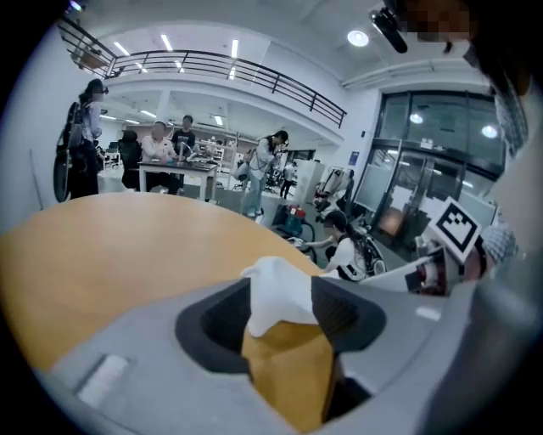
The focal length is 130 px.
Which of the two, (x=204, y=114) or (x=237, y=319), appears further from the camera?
(x=204, y=114)

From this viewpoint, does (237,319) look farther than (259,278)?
No

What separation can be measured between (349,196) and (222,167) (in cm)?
384.1

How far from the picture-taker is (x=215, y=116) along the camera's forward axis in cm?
350.3

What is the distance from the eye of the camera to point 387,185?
2.755m

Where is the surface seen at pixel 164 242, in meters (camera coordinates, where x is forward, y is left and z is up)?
(0.222, 0.239, -0.057)

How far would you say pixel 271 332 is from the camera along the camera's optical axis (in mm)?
138

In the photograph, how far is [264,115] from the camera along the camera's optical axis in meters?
3.115

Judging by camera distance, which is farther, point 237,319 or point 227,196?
point 227,196

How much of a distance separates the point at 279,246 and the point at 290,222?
1530mm

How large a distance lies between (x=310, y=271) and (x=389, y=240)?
3773 mm

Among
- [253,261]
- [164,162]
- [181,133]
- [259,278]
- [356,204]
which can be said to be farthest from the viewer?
[356,204]

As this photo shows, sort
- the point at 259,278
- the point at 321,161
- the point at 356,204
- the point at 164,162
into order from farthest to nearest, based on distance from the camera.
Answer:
the point at 321,161
the point at 356,204
the point at 164,162
the point at 259,278

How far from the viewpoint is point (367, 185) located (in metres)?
3.306

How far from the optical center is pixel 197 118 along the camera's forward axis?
350.5 cm

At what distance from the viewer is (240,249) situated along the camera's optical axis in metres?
0.280

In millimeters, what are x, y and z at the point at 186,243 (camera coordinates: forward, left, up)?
(243, 194, -59)

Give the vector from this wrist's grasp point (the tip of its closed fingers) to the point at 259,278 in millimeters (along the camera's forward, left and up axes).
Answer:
(41, 28, -25)

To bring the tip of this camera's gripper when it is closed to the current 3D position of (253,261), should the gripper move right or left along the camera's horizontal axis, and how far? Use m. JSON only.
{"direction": "left", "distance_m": 0.053}

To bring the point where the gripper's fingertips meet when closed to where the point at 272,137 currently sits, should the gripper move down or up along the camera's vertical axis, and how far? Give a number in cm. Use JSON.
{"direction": "up", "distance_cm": 127.1}

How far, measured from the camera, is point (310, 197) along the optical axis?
464.7 cm

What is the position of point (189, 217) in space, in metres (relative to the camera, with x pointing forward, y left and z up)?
(0.331, 0.248, -0.004)

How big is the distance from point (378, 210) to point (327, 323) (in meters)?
4.065

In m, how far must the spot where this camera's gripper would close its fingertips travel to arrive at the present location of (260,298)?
0.064

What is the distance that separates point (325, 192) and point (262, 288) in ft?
14.461

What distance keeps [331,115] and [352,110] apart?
2.715 feet

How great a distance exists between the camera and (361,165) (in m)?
3.242
